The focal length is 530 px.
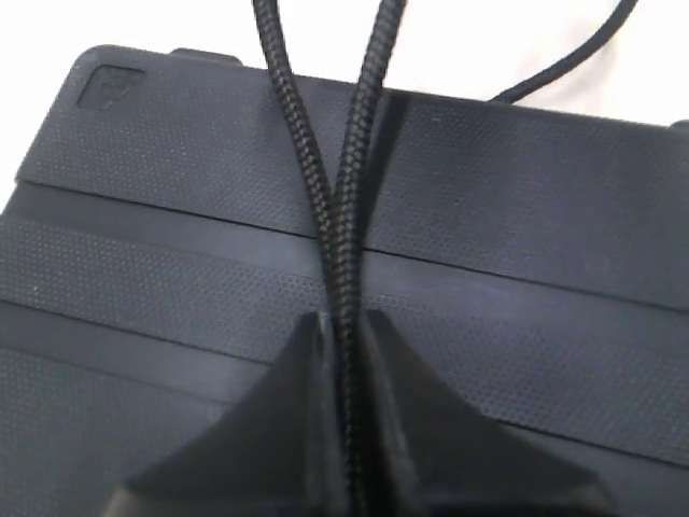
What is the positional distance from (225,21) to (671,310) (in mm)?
216

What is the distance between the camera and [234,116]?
149mm

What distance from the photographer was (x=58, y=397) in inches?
4.85

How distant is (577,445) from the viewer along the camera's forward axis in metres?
0.110

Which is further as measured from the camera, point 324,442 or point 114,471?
point 114,471

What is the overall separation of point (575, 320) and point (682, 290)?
0.025 meters

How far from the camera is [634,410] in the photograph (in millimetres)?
112

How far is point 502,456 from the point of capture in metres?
0.061

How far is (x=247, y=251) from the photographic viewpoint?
133 millimetres

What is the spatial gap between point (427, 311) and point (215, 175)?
6.6 cm

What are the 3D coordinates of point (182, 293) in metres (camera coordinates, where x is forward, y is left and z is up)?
(0.130, 0.039, -0.014)

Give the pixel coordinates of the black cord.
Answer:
(341,214)

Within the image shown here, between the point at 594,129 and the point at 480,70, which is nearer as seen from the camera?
the point at 594,129

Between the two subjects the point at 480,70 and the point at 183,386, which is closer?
the point at 183,386

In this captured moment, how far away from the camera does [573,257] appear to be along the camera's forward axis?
0.408 feet

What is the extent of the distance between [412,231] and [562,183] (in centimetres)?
3.9

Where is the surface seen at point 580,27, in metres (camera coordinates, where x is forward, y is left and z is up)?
(0.233, -0.104, 0.090)

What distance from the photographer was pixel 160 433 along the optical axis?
11.9 centimetres

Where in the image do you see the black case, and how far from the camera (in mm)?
(162,237), 136 mm
